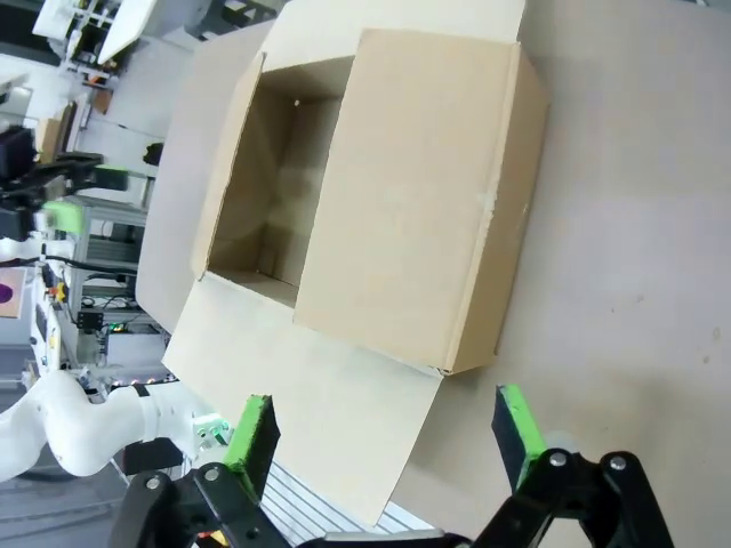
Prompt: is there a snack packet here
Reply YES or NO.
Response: NO

